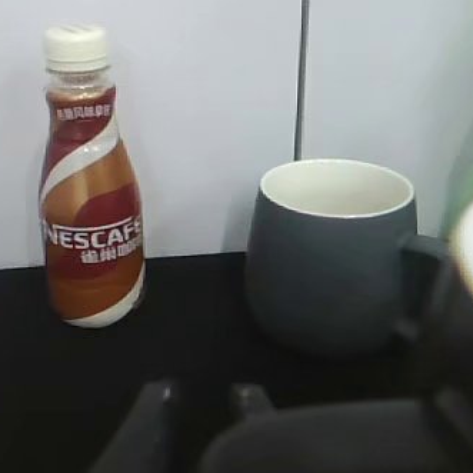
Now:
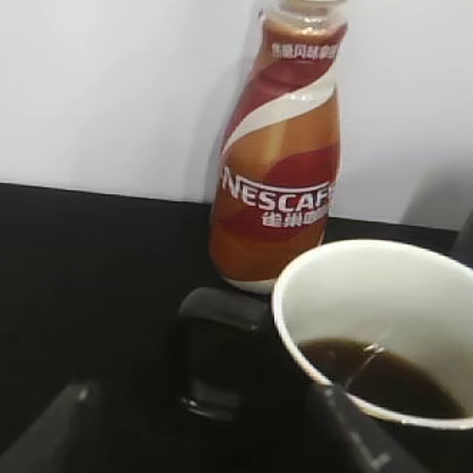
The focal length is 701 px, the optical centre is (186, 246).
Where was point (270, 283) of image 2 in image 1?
[103, 315]
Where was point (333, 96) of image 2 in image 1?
[119, 144]
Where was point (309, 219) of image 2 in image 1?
[122, 251]
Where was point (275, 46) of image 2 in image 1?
[58, 111]
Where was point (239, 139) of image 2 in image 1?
[48, 193]
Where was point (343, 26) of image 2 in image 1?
[112, 88]
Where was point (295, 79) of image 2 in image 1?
[83, 135]
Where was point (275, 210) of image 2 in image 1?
[90, 248]
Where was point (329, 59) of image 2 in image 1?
[106, 115]
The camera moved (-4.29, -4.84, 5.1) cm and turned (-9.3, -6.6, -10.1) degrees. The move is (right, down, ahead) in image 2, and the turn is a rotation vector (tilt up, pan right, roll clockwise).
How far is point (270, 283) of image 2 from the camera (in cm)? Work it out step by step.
Same point in image 1: (103, 315)
Lens distortion: small
With the camera's turn undone = (103, 315) rotated by (9.3, 6.6, 10.1) degrees = (183, 193)
Parallax in y = 193 - 283 = -90 px
Pixels from centre = 193 - 246 = -53 px
Depth = (focal length · move down - pixels from centre · move ahead) / parallax = (701 · (-4.84) - (-53) · 5.1) / (-90) = (-3392.84 - (-270.3)) / (-90) = -3122.54 / (-90) = 34.7 cm
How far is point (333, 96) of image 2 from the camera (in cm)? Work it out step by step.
Same point in image 1: (119, 144)
Lens distortion: small
With the camera's turn undone = (119, 144) rotated by (9.3, 6.6, 10.1) degrees = (229, 21)
Parallax in x = 229 - 333 = -104 px
Pixels from centre = 229 - 186 = 43 px
Depth = (focal length · move right - pixels from centre · move ahead) / parallax = (701 · (-4.29) - 43 · 5.1) / (-104) = (-3007.29 - 219.3) / (-104) = -3226.59 / (-104) = 31.0 cm
